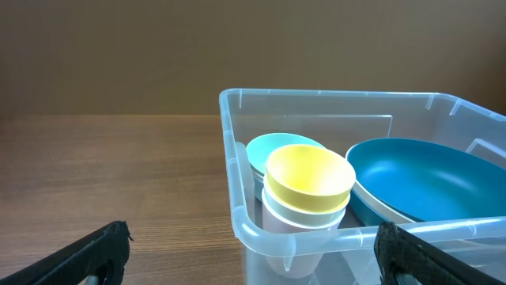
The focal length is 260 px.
Would you say the blue bowl at pixel (435, 182) is less than 21 centimetres from the gripper's fingertips? True or false?
Answer: false
Please say distance from gripper finger tip until the yellow cup at pixel (310, 173). No need to be exact.
Answer: 15 centimetres
